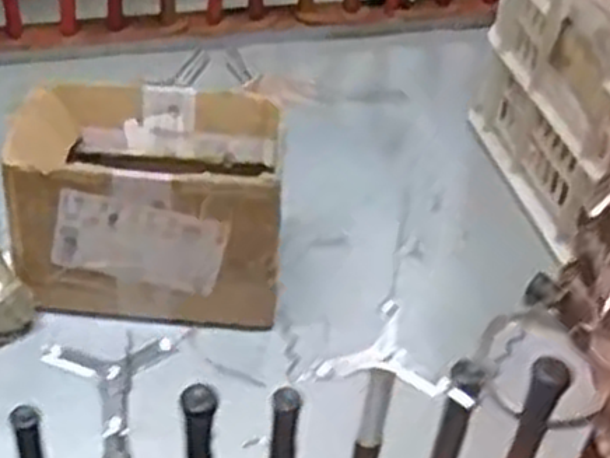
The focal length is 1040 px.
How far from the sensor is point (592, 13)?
33.54 inches

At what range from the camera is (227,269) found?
785 mm

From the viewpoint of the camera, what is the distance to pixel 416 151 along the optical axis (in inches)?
40.28

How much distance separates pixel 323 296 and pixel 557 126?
24.2 centimetres

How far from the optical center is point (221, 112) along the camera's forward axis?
83.5 cm

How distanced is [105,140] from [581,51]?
385 mm

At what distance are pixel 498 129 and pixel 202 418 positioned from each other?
1.742 feet

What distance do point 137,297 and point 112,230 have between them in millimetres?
65

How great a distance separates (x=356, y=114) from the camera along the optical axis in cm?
105.7

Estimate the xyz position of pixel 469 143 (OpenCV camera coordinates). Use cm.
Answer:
(15.6, -8.2, 104.0)

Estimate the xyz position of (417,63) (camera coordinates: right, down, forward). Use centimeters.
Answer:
(11.8, -17.6, 114.7)

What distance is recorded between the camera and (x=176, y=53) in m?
1.091

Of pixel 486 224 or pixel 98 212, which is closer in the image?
pixel 98 212

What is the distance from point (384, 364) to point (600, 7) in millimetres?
405

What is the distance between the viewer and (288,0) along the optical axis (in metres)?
1.135

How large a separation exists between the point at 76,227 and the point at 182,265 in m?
0.085

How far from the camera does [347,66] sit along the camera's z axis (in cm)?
111.2

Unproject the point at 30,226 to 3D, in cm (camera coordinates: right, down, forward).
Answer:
(-20.6, -0.2, 76.4)

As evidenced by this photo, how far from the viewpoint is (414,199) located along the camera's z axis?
960 millimetres

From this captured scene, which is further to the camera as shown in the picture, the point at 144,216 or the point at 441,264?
the point at 441,264
